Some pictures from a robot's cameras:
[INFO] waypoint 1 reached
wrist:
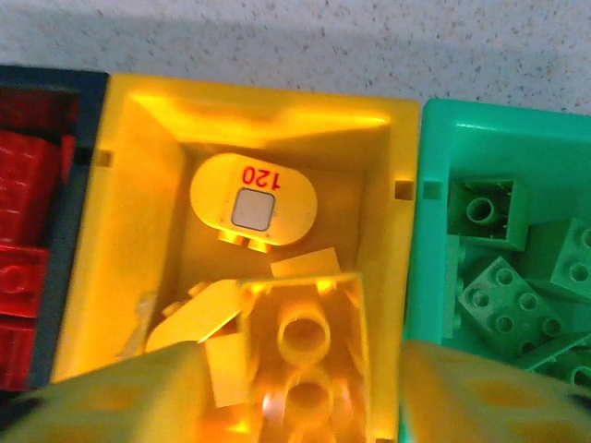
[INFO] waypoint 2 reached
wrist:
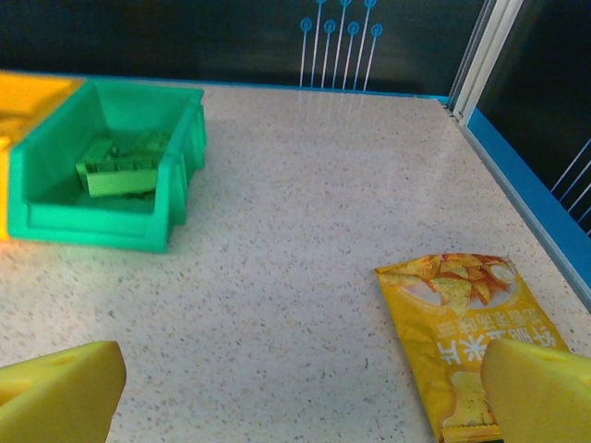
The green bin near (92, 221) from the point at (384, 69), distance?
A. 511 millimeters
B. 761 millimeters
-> A.
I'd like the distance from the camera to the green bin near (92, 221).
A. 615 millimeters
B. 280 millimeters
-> B.
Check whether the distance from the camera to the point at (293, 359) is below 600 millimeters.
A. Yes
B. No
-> A.
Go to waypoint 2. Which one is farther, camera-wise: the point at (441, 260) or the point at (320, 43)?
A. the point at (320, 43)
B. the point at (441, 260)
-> A.
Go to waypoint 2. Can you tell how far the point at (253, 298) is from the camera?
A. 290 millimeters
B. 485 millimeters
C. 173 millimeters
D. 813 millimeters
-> A.
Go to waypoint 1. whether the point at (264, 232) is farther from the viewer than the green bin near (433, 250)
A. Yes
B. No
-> A.
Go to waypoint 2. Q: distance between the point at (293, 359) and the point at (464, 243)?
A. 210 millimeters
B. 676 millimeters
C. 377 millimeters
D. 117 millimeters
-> A.
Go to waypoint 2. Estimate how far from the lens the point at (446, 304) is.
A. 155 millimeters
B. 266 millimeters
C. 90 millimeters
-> B.
